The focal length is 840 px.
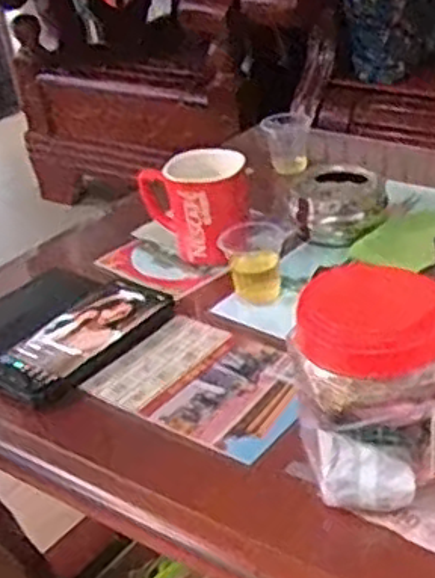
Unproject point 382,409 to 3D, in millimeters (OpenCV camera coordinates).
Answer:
(99, 73, 497)

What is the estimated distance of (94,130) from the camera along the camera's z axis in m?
2.19

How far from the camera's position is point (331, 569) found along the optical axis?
55.5cm

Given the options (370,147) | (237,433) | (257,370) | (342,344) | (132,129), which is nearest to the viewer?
(342,344)

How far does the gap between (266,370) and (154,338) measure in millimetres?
113

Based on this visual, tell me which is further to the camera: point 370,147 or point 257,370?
point 370,147

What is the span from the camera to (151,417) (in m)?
0.66

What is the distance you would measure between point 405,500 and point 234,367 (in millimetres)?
215

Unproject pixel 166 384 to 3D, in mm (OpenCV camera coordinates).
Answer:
(-40, 78, 699)

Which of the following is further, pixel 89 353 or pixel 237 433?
pixel 89 353

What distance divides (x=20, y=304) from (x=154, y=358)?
0.19 m

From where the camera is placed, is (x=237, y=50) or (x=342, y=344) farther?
(x=237, y=50)

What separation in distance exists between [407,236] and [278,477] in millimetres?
351

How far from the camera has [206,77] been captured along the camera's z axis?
1.87 metres

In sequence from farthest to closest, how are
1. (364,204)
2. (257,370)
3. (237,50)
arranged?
(237,50), (364,204), (257,370)

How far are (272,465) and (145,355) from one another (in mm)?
180

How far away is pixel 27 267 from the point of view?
0.89 m

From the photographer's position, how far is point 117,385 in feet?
2.30

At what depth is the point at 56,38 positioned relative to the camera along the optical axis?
7.909 feet

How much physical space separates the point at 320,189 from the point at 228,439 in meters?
0.33

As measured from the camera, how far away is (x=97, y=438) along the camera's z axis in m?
0.68

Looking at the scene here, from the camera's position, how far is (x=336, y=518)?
0.56 metres

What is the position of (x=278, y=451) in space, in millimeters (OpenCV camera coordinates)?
(44, 117, 602)
